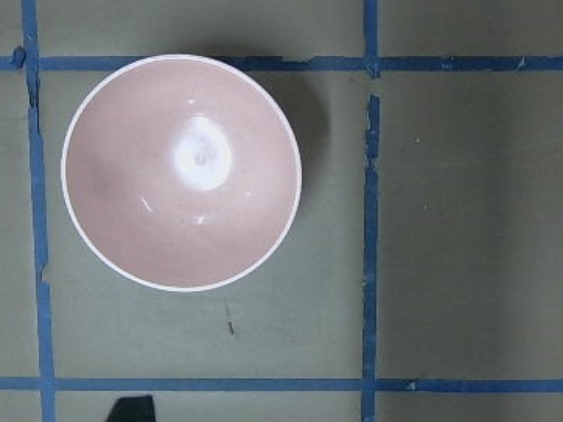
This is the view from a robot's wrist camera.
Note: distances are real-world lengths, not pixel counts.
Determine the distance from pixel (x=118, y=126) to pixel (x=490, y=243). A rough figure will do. 28 centimeters
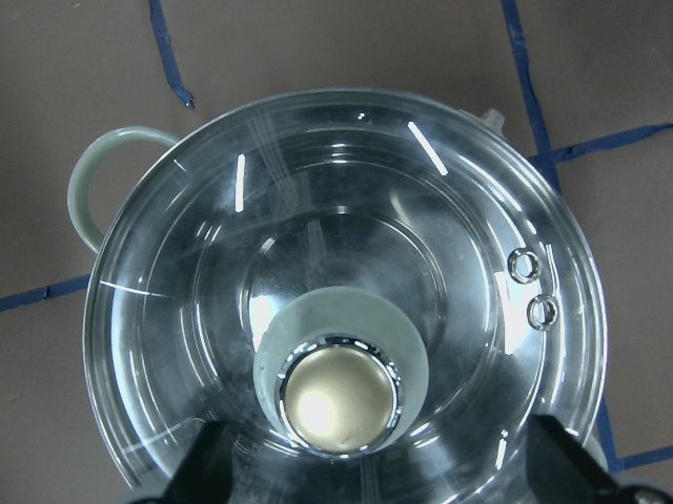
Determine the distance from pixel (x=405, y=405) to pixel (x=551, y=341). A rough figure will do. 10 centimeters
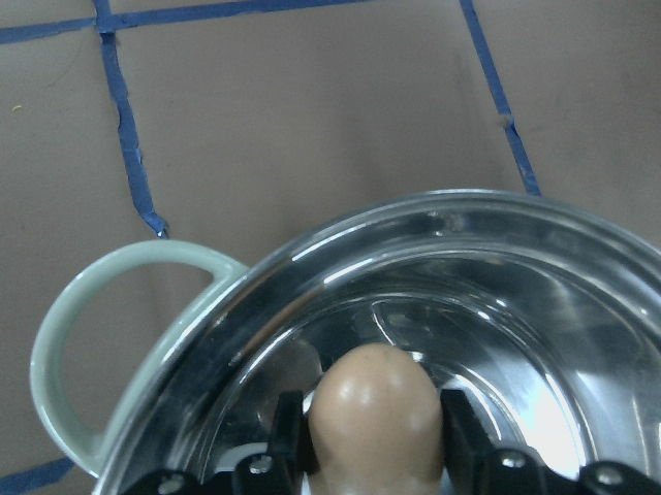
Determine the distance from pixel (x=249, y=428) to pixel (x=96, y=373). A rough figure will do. 10 centimeters
